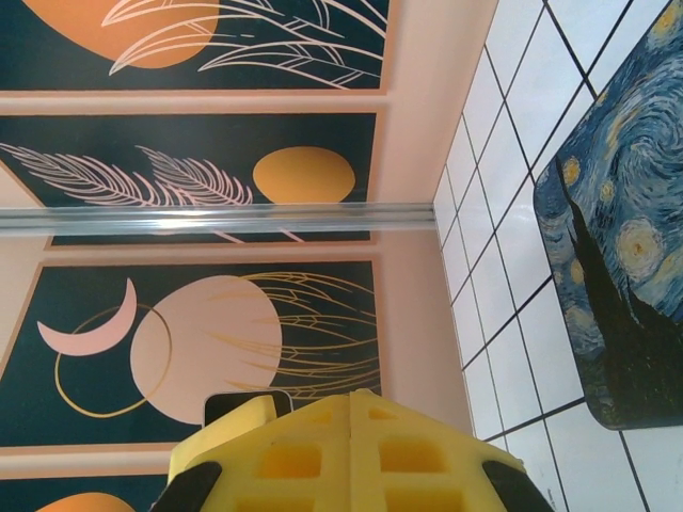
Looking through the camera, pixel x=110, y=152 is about 0.674 metres away.
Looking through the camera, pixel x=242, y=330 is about 0.717 metres away.
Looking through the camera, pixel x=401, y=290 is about 0.753 metres away.
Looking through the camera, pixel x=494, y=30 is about 0.462 metres away.
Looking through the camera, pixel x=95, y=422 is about 0.638 metres away.
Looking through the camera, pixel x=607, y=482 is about 0.289 metres away.
